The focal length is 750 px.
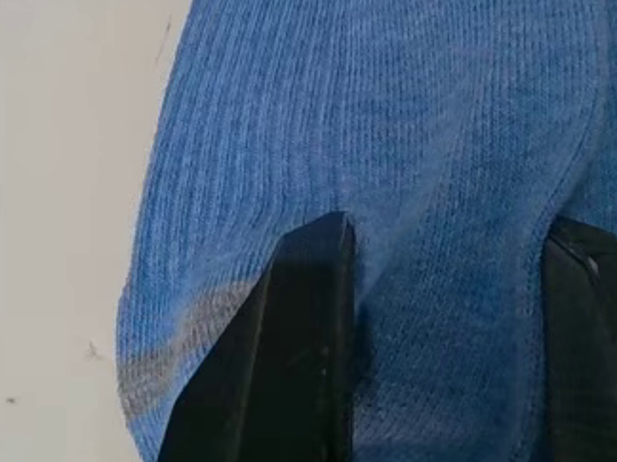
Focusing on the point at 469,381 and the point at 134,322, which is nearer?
the point at 469,381

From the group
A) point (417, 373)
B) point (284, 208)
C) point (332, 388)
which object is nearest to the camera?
point (332, 388)

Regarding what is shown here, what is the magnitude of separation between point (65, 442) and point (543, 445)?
8.4 centimetres

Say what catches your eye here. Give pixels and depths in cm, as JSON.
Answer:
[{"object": "fabric", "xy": [410, 50], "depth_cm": 11.3}]

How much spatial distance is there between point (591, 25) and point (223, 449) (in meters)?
0.08

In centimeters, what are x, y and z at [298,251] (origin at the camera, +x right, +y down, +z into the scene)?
(-0.1, 0.2, 8.2)

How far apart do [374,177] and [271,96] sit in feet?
0.08

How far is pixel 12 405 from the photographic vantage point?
14.2 centimetres

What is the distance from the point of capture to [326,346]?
70 millimetres

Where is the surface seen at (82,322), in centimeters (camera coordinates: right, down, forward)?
(-4.0, 1.6, 14.1)

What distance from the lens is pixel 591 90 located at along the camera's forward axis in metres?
0.10

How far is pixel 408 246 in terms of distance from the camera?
0.304 ft

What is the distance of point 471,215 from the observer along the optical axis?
93 millimetres

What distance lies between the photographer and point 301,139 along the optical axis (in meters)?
0.12

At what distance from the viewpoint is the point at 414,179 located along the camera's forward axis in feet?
0.34

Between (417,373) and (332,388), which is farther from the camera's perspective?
(417,373)

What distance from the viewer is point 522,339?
0.09 metres

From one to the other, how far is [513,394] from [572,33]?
0.05 m
